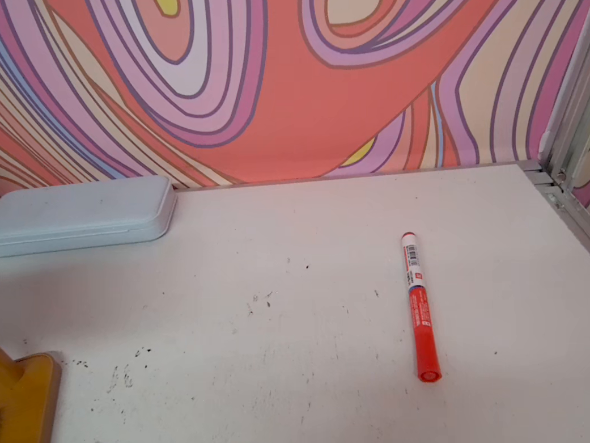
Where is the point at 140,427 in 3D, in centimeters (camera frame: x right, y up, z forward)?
(-10.8, -13.7, 26.3)

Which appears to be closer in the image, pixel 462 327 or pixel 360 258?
pixel 462 327

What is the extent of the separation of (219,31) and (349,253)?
264mm

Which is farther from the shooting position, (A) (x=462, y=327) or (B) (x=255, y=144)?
(B) (x=255, y=144)

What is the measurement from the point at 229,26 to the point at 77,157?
25.2cm

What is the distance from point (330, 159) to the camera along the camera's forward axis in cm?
51.0

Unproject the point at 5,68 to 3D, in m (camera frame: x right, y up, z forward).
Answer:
(-0.321, 0.156, 0.458)

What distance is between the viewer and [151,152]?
508mm

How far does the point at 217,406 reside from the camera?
270mm

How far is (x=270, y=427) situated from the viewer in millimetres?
254

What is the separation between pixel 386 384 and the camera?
269mm

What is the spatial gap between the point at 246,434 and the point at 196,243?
0.208m

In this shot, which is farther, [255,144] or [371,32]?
[255,144]

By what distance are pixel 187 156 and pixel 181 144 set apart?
1.6cm

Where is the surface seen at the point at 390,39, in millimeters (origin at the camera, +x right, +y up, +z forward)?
(106, 184, 433)

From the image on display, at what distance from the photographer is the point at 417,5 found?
416 mm

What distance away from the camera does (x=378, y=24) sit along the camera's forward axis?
16.80 inches

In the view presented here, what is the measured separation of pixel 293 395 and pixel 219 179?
1.056 feet

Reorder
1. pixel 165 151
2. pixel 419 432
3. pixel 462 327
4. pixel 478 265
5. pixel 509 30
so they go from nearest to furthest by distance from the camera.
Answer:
pixel 419 432
pixel 462 327
pixel 478 265
pixel 509 30
pixel 165 151

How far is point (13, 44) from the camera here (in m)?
0.445

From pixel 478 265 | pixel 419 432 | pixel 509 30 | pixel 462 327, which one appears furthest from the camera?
pixel 509 30

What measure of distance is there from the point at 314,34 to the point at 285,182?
0.169 m

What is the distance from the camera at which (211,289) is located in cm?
36.0
